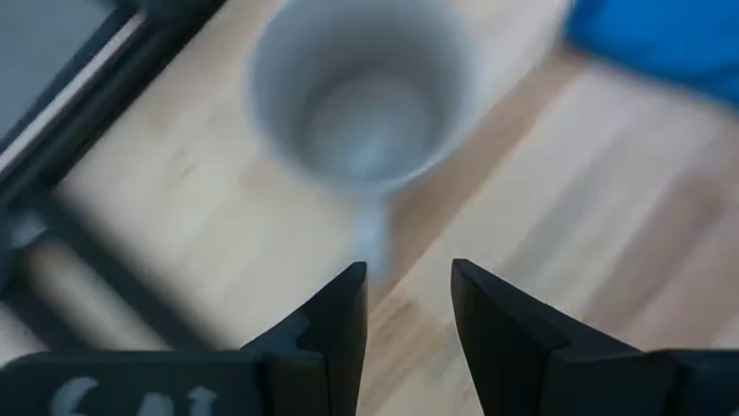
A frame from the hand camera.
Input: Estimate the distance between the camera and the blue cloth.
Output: about 24 centimetres
